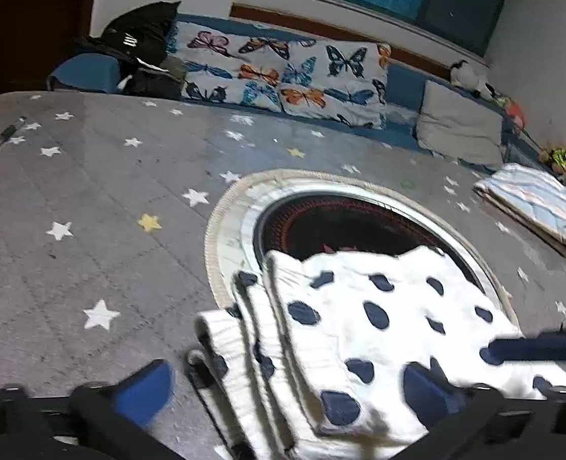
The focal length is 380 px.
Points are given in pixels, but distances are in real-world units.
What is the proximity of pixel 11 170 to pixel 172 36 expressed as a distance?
5.487 feet

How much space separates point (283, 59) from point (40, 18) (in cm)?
157.3

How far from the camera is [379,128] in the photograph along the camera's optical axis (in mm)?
2024

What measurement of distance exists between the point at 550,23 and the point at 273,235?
304.6 centimetres

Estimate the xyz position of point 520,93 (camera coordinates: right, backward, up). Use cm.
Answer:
(179.0, -235.4, 109.9)

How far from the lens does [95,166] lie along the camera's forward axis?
1.182 ft

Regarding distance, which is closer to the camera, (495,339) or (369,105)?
(495,339)

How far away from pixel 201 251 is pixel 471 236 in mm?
339

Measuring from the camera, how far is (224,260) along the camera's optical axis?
29.3 centimetres

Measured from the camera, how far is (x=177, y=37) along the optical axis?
1692 millimetres

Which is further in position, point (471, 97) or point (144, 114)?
point (471, 97)

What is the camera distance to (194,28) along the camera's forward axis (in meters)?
1.701

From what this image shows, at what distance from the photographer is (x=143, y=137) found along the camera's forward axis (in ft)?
1.433

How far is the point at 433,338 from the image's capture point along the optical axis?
230 mm

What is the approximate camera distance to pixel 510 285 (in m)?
0.373

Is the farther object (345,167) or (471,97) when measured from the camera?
(471,97)

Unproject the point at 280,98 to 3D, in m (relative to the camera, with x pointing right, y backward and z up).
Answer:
(-0.011, -1.794, 0.651)
